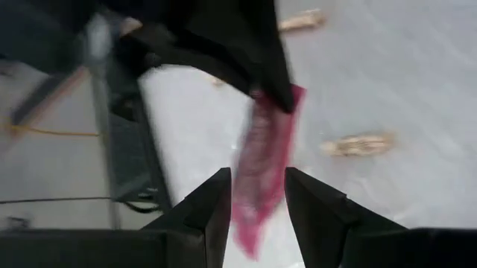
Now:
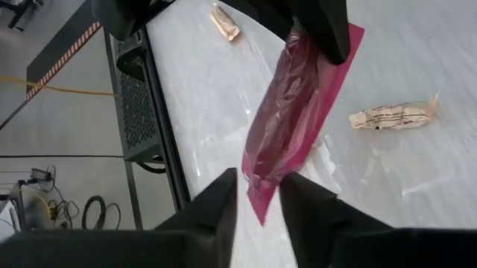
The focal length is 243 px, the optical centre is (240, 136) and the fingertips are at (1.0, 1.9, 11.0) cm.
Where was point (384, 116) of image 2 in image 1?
[350, 144]
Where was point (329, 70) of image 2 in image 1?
[284, 117]
